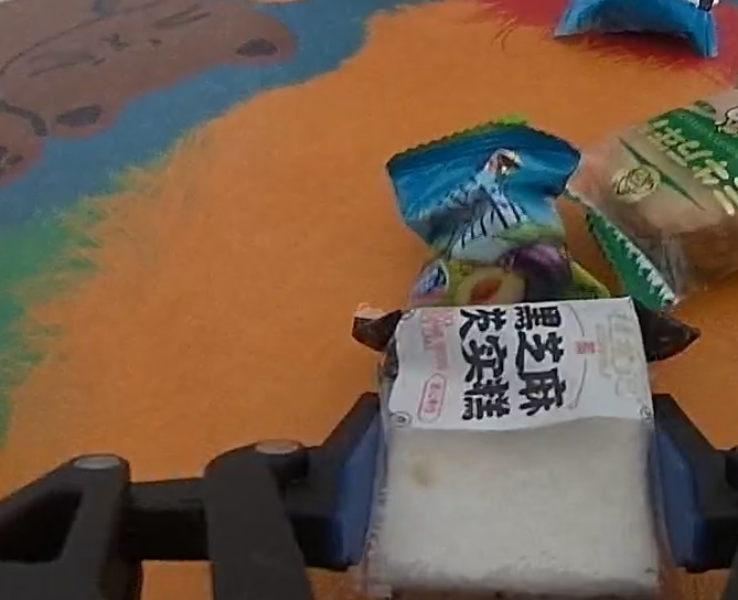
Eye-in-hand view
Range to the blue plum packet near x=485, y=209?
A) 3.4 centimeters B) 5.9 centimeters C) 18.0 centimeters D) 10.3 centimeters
C
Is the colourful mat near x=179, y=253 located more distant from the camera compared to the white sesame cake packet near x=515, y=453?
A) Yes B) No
A
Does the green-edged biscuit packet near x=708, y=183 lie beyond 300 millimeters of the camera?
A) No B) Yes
A
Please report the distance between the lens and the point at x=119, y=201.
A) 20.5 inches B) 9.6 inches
B
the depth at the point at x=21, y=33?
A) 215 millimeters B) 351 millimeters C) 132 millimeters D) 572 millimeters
B
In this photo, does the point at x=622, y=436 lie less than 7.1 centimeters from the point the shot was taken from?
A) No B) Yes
A
